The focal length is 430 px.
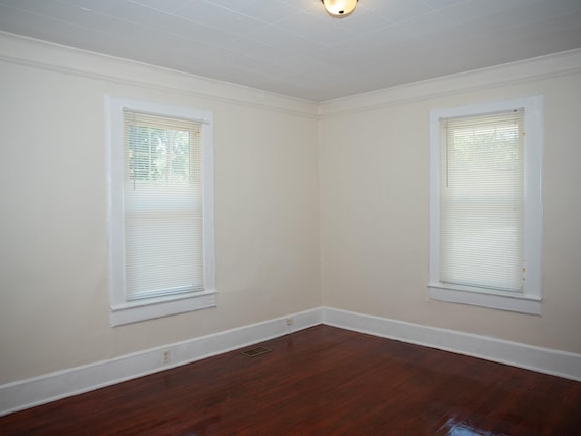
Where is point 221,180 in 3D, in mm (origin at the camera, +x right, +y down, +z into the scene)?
(-730, -397, 4501)

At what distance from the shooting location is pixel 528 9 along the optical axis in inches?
111

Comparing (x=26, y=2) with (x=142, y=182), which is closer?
(x=26, y=2)

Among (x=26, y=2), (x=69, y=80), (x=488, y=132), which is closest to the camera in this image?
(x=26, y=2)

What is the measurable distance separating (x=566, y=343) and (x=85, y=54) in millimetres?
4743

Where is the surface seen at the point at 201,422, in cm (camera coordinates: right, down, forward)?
(-62, 143, 301)

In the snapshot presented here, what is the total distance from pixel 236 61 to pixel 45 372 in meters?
3.00

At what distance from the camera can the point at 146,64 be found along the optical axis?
3874mm

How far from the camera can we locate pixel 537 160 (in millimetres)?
3836

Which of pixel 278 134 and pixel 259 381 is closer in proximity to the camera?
pixel 259 381

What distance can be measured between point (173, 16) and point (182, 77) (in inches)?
50.6

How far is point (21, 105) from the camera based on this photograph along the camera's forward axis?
128 inches

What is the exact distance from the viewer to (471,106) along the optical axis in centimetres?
423

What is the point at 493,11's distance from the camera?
2861 millimetres

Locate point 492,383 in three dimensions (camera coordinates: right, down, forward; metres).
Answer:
(1.69, 1.38, 3.58)

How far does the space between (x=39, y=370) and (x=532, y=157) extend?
177 inches

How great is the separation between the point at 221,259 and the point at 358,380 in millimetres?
1816

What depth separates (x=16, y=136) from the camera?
3.22 meters

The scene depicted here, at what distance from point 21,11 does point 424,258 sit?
161 inches

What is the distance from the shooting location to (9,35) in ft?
10.3

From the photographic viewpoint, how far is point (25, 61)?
128 inches

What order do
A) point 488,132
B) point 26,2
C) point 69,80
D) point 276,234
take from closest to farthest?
point 26,2 < point 69,80 < point 488,132 < point 276,234

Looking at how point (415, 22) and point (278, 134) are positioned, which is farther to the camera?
point (278, 134)
